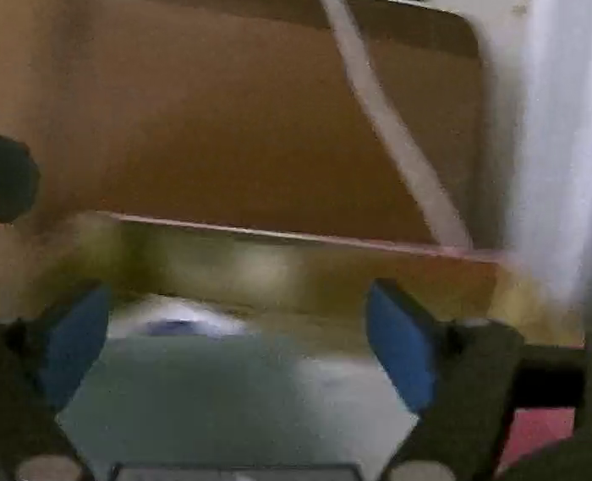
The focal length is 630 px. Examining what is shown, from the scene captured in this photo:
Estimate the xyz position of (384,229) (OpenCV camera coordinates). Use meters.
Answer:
(0.064, -0.007, 0.451)

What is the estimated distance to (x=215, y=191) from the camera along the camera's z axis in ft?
1.41

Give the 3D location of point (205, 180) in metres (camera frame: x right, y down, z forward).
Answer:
(-0.062, -0.041, 0.427)

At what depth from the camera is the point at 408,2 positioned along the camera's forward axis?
1.427 ft

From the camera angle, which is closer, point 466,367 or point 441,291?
point 466,367

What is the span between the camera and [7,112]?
41.1 cm

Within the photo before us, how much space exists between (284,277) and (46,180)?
0.603 feet

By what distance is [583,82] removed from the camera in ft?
1.48

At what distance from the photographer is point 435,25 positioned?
428 millimetres

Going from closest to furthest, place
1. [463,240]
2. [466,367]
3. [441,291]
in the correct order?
[466,367]
[441,291]
[463,240]

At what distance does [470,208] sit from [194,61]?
23.1 cm

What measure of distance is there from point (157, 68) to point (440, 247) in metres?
0.24

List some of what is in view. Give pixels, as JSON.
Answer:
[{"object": "teal pouch", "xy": [232, 403]}]

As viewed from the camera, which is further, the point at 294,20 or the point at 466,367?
the point at 294,20

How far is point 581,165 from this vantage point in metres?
0.47

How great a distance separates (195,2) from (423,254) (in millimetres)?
224

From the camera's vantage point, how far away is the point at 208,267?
1.242ft

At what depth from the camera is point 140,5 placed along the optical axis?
15.52 inches
